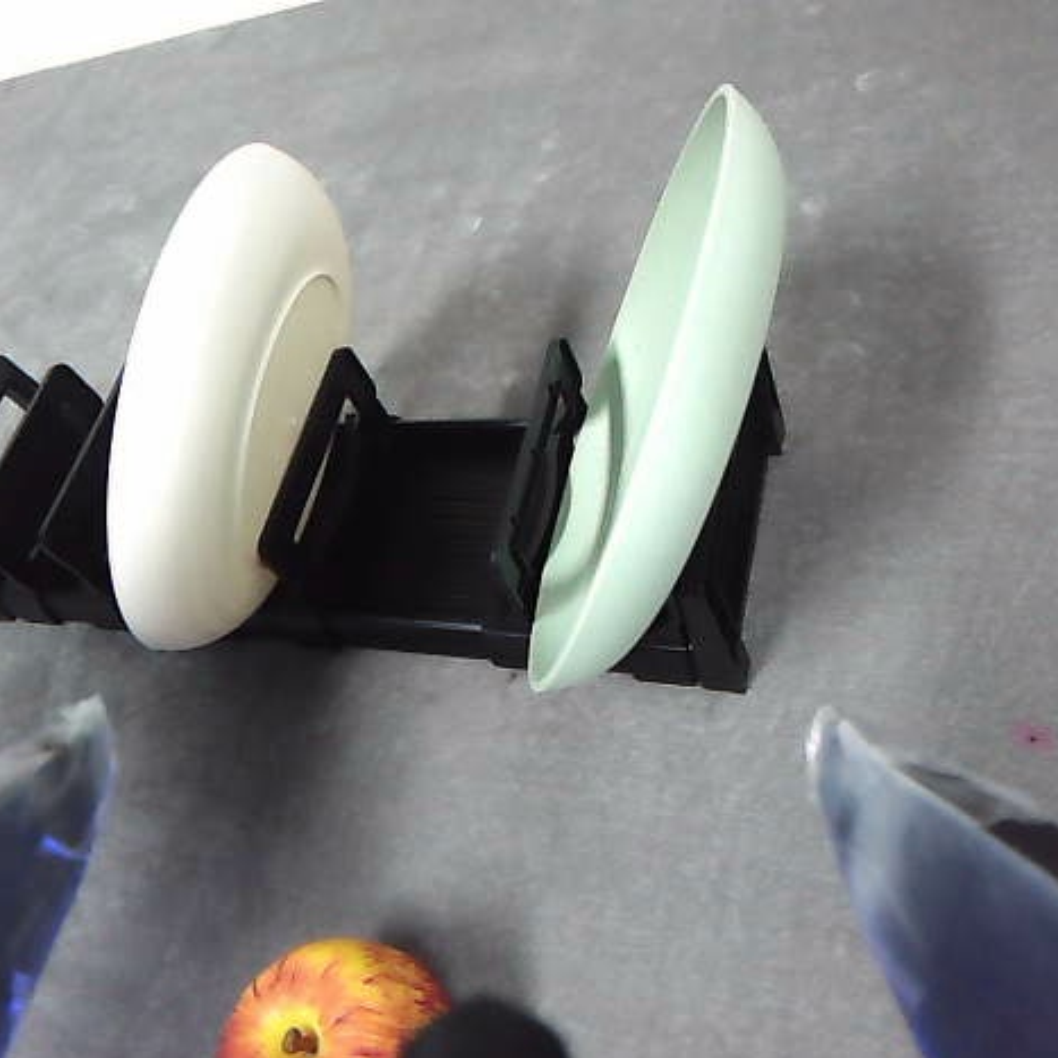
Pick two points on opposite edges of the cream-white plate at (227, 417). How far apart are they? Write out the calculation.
Physical size ≈ 18.3 cm
Opposite edges: (148, 647), (292, 158)
Size in pixels = √((292 - 148)² + (647 - 158)²) = 510 px
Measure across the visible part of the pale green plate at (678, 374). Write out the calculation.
Physical size ≈ 16.1 cm
Opposite edges: (574, 682), (761, 119)
Size in pixels = √((761 - 574)² + (682 - 119)²) = 593 px
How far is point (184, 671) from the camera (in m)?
0.481
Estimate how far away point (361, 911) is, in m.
0.386
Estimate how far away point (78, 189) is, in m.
0.760
